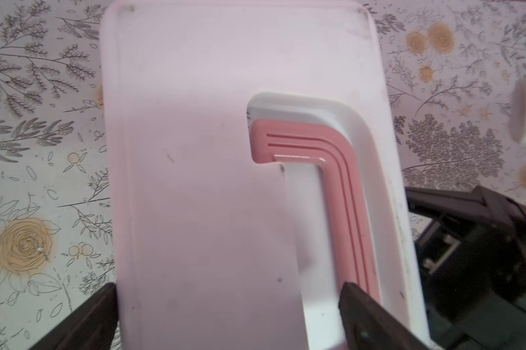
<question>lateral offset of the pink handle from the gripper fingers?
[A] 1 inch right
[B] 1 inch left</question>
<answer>[A]</answer>
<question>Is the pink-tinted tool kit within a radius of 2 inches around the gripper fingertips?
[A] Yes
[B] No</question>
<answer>[A]</answer>
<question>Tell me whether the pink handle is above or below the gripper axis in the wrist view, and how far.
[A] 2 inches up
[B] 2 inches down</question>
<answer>[A]</answer>
